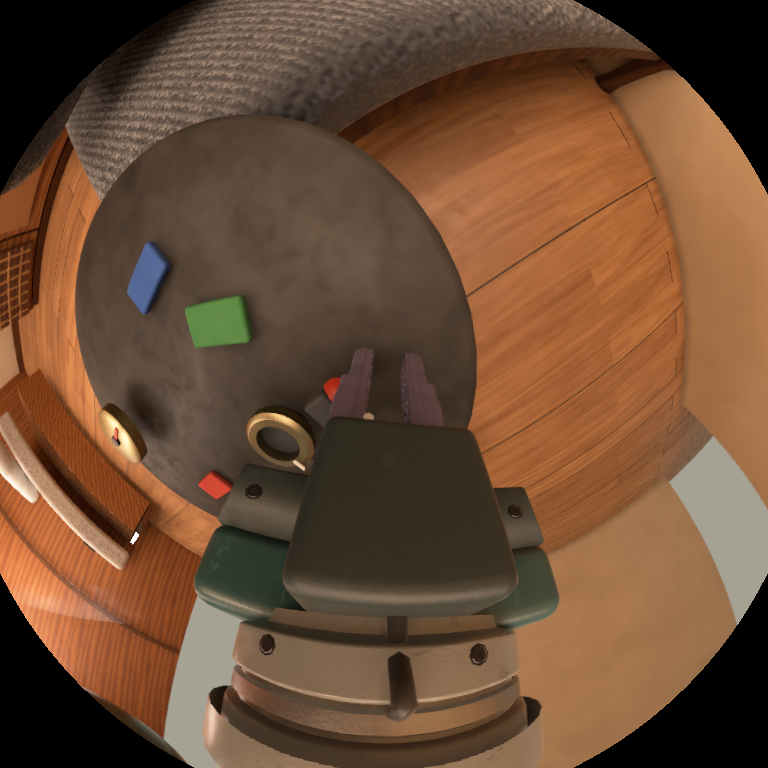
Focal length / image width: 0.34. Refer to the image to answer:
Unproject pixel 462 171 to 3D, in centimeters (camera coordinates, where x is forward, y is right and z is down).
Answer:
(43.6, 18.2, -49.3)

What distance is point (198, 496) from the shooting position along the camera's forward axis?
1.061ft

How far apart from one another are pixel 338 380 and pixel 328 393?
1.0cm

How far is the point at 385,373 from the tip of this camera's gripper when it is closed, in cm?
3.1

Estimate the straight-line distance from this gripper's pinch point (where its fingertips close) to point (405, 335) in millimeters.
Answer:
29

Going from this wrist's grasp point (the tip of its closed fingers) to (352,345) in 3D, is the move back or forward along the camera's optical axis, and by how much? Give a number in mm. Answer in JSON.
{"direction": "forward", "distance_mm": 20}

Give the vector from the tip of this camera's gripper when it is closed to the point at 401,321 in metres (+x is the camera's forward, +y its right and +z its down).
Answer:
(0.009, 0.010, -0.030)

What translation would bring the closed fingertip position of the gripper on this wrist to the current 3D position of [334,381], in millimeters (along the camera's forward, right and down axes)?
(-12, -33, 13)

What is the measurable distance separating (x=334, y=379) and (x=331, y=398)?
0.012m

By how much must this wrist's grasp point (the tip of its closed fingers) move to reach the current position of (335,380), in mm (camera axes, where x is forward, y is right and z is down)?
(-11, -32, 12)

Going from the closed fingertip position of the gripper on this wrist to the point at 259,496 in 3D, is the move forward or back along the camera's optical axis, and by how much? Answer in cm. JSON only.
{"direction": "back", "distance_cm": 11.5}

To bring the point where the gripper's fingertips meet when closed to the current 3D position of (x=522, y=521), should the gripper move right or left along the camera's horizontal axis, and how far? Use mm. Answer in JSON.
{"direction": "right", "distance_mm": 34}

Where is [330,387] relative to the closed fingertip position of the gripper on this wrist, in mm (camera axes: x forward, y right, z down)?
(-14, -35, 16)

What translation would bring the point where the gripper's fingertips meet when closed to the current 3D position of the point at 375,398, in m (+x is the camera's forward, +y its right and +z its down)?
(0.043, -0.009, 0.026)

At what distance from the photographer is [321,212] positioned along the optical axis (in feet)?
0.456

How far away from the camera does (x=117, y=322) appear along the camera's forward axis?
17.2 cm

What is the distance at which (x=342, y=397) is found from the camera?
11.2cm

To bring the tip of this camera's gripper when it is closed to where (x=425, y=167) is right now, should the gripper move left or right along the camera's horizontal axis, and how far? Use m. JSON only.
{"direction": "right", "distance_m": 0.092}

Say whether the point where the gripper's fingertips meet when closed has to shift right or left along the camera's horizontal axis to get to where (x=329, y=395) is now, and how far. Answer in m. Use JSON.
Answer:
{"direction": "left", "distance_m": 0.035}
